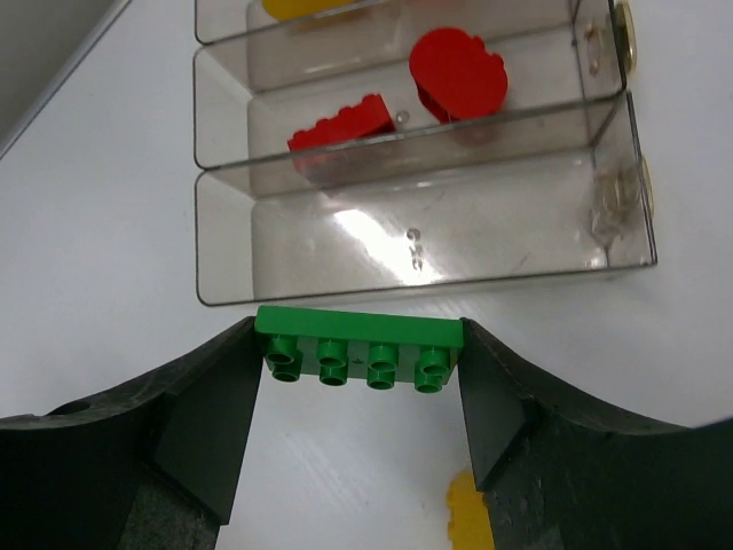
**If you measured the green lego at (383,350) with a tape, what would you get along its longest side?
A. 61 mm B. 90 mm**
A

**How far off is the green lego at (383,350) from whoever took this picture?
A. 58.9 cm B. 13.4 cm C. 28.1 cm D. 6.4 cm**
B

